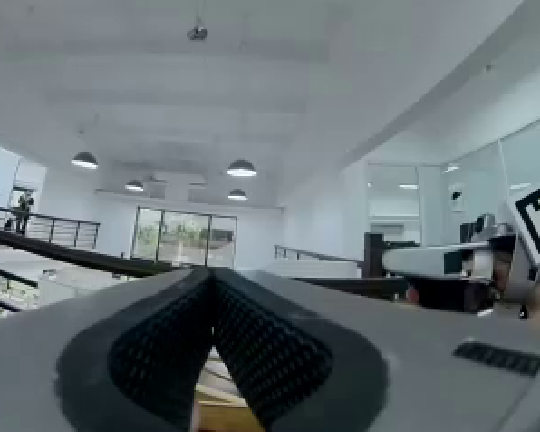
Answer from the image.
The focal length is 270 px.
[INFO] the spot at [91, 60] depth (from camera): 3.18 metres
[INFO] estimated depth of the spot at [241, 39]: 3.07 metres
[INFO] farther item, the spot at [49, 28] vs the spot at [185, 222]: The spot at [185, 222]
[INFO] the spot at [278, 51] distance to camera: 3.36 metres
